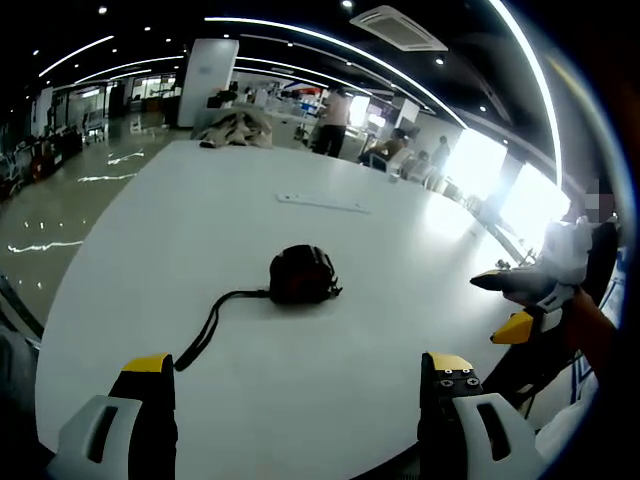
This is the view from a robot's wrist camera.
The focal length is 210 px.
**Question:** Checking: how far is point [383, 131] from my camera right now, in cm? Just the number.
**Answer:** 334.5

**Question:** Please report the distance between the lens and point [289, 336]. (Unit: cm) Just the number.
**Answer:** 26.8

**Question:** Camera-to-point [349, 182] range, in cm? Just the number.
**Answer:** 82.8

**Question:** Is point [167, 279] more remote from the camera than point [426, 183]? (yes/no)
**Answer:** no

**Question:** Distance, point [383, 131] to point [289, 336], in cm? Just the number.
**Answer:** 416.8

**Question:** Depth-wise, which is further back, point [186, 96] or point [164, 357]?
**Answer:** point [186, 96]

